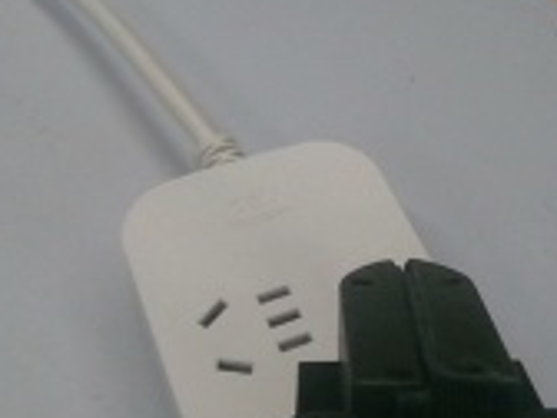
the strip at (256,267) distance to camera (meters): 0.168
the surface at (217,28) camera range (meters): 0.254
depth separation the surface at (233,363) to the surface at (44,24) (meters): 0.097
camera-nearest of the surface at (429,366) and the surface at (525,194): surface at (429,366)
